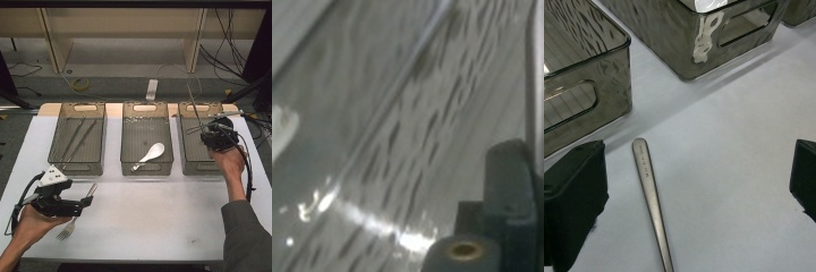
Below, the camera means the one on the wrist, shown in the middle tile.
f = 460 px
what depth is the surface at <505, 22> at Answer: 248 millimeters
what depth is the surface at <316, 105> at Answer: 187 millimeters
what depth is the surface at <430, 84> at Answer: 175 millimeters
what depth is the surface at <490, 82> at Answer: 241 millimeters
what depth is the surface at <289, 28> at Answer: 276 millimeters
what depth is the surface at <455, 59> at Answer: 193 millimeters
